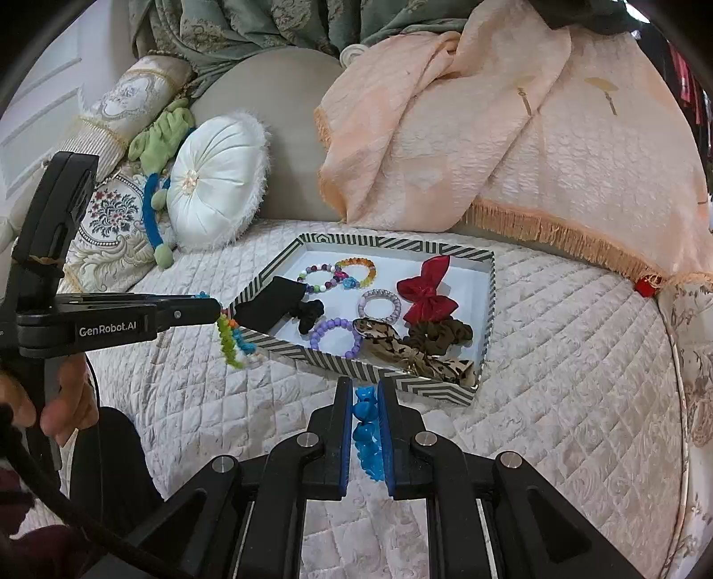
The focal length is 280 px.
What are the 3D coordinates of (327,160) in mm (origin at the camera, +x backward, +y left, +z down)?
(-462, 59, -296)

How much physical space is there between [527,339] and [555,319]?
6.1cm

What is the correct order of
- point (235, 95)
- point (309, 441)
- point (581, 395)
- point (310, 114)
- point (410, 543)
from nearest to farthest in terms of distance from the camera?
1. point (309, 441)
2. point (410, 543)
3. point (581, 395)
4. point (310, 114)
5. point (235, 95)

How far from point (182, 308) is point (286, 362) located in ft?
0.582

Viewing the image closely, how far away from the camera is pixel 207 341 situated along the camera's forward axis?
14.27 inches

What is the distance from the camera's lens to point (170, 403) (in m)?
0.285

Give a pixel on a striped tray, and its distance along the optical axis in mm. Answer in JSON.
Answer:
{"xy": [419, 388], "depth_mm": 241}

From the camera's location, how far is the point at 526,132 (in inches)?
11.32

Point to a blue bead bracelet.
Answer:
(368,434)

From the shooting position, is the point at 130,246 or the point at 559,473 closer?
the point at 559,473

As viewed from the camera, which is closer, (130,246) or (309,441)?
(309,441)

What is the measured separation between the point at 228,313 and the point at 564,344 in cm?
43.6

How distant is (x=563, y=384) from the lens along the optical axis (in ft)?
0.741

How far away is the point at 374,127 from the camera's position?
402 mm

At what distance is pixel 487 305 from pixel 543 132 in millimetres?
293

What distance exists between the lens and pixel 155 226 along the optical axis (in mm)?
613

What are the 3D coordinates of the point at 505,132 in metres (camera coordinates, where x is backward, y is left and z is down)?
(-0.299, -0.218, -0.274)

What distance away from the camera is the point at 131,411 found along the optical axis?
0.950 feet

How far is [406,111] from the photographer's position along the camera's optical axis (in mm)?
387
